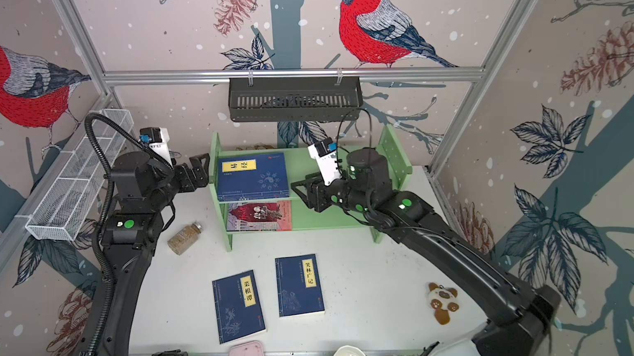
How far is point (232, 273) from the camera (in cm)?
94.8
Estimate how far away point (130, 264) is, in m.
0.455
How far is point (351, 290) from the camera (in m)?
0.905
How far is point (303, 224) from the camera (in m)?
0.908
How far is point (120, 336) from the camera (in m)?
0.413
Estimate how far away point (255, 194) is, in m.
0.769
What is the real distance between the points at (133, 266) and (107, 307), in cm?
6.5
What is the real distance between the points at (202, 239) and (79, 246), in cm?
35.1
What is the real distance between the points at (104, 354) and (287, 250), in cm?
65.7
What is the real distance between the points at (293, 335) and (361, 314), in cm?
21.0
